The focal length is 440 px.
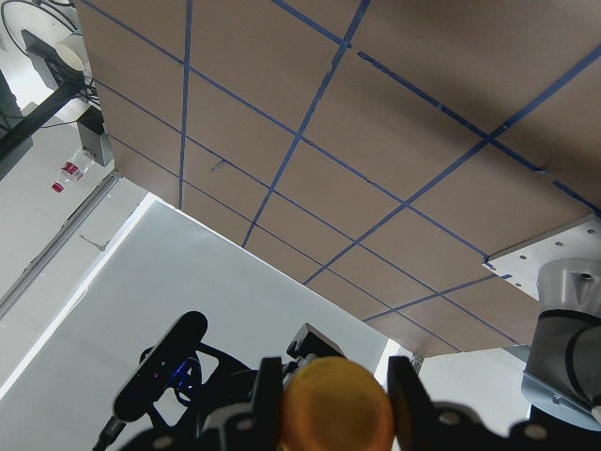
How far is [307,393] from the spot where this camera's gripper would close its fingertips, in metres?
0.024

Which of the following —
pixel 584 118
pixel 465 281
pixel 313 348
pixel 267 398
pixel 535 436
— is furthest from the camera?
pixel 465 281

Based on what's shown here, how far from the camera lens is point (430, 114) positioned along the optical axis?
62.4 centimetres

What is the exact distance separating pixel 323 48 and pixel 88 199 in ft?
3.430

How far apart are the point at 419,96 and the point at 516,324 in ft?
2.177

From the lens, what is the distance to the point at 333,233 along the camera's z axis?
1067 mm

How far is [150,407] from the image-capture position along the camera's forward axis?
31.0cm

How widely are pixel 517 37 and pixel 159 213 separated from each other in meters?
2.185

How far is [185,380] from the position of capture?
1.054 ft

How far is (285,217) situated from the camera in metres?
1.117

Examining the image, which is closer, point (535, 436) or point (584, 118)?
point (535, 436)

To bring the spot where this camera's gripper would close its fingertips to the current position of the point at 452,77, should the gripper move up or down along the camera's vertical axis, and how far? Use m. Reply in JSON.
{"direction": "up", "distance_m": 0.247}

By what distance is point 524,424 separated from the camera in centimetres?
10.6

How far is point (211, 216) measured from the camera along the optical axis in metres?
1.352

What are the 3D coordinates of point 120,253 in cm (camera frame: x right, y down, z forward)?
(-96.3, 14.7, 231.5)

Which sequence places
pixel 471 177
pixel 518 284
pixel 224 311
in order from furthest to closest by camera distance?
1. pixel 224 311
2. pixel 518 284
3. pixel 471 177

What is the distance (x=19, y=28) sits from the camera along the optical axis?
1.091 metres

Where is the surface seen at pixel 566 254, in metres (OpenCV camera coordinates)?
(0.431, 0.047, 0.710)

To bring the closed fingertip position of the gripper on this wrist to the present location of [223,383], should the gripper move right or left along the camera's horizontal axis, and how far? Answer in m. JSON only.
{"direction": "left", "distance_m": 0.065}

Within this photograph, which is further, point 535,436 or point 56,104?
point 56,104

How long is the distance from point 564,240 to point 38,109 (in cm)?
123.7

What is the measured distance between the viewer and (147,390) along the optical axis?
1.015 feet

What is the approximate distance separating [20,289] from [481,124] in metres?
1.278

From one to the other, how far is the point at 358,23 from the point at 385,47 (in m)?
0.046

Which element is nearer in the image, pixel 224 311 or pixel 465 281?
pixel 465 281

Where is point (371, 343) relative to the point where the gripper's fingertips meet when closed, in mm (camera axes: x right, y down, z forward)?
(335, 535, 2039)

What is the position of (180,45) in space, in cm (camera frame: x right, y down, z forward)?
(-21.1, -31.2, 75.6)
